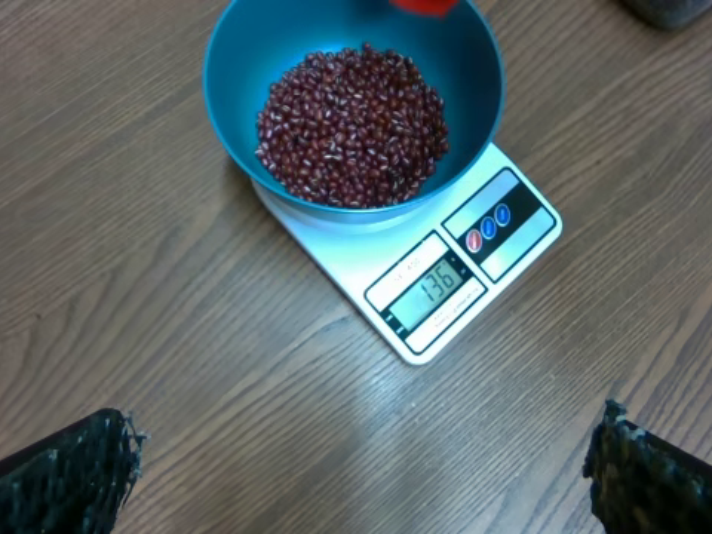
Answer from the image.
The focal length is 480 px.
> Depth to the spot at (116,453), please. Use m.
0.092 m.
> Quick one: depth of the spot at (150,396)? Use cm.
31.8 cm.
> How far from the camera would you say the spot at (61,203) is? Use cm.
35.2 cm.
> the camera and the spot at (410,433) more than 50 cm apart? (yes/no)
No.
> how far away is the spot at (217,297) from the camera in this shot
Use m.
0.336 m.
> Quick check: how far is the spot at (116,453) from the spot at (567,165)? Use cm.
36.4 cm.
